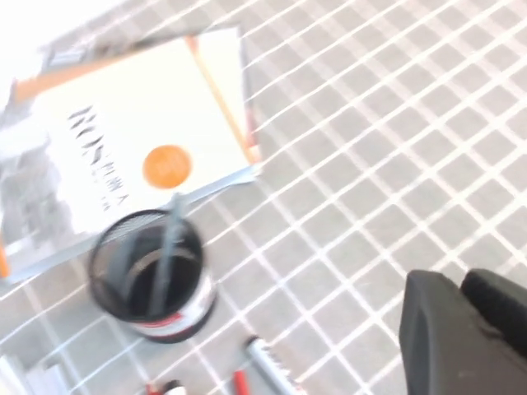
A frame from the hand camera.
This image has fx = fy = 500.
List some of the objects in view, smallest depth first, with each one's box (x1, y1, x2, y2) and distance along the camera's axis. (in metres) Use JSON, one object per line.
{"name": "gray stick", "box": [148, 193, 183, 315], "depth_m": 0.408}
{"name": "white marker pen", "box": [245, 336, 307, 395], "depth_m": 0.421}
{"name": "white book", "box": [0, 28, 259, 281], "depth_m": 0.513}

